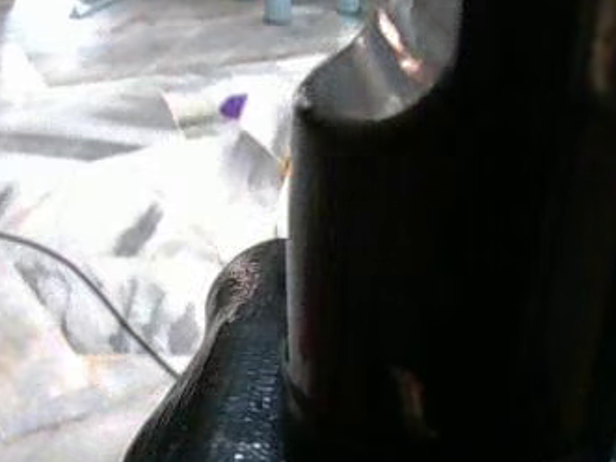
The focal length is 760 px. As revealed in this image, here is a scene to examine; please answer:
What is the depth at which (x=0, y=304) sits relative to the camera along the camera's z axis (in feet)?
4.011

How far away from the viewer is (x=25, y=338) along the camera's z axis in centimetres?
116.6

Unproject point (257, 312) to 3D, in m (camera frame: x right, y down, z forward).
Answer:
(-0.005, 0.008, 0.072)

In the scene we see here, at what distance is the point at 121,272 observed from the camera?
129.8 centimetres

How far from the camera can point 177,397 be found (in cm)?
6.8

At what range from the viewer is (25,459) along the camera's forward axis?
3.259 feet

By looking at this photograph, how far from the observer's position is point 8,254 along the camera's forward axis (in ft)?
4.345

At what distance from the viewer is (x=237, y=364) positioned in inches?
2.60

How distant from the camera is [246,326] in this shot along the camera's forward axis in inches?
2.75

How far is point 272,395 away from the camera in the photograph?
64 mm
